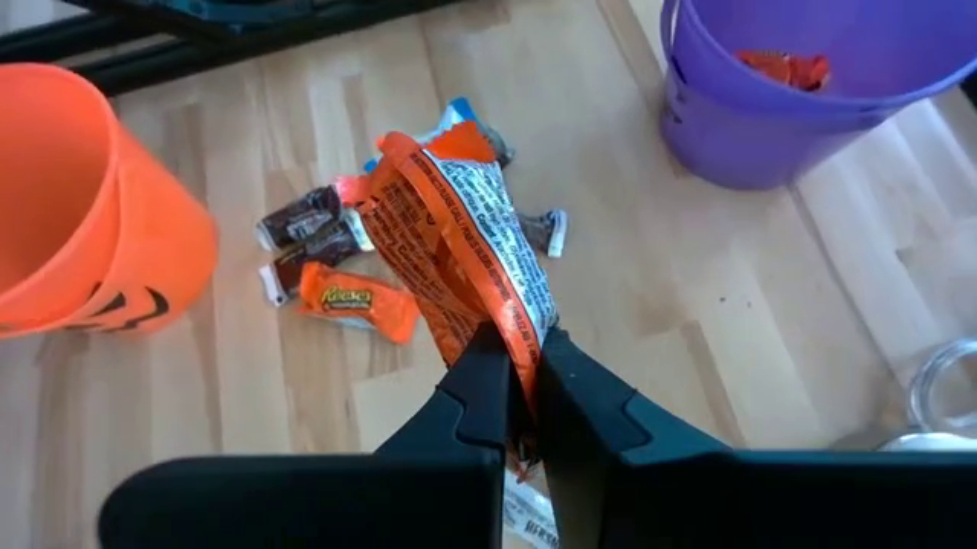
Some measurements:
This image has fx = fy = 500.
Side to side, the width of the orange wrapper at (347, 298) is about 0.034 m.
